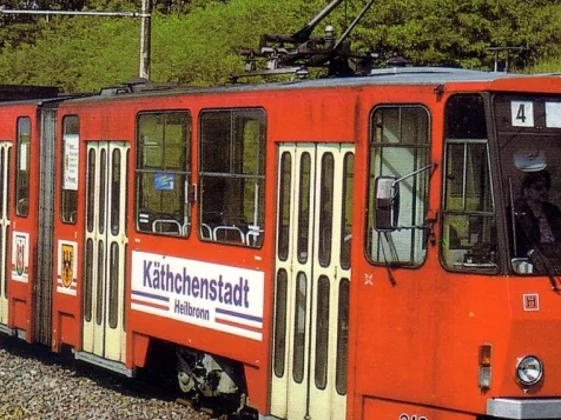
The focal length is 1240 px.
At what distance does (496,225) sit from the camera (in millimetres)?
8150

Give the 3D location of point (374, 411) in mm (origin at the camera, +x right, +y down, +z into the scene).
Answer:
(669, 1440, 8862)

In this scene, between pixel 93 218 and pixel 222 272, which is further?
pixel 93 218

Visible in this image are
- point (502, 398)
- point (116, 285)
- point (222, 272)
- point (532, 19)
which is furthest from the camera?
point (532, 19)

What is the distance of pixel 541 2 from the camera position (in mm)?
28696

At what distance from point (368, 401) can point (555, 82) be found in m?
2.60

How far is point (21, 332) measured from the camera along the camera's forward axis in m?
14.8

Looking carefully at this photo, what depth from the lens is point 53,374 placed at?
1373 cm

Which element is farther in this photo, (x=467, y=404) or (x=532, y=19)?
(x=532, y=19)

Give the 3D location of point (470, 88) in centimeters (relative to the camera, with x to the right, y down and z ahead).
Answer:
(126, -81, 823)

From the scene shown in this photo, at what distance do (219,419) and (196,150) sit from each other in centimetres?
253

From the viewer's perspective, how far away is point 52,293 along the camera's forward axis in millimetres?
13986

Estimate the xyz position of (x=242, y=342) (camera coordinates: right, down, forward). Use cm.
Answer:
(-32, 111, 1032)

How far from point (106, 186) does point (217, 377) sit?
8.37ft

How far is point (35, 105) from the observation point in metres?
14.4

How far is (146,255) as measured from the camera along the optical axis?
11.9m

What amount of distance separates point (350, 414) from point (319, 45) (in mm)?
3729

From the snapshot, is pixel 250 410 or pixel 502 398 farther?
pixel 250 410

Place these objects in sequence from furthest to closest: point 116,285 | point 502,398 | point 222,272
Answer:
point 116,285 → point 222,272 → point 502,398

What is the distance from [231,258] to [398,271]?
2.17 meters

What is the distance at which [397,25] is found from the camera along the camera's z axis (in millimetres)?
24692

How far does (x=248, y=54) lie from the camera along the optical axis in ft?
38.2

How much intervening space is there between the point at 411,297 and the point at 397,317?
20 centimetres
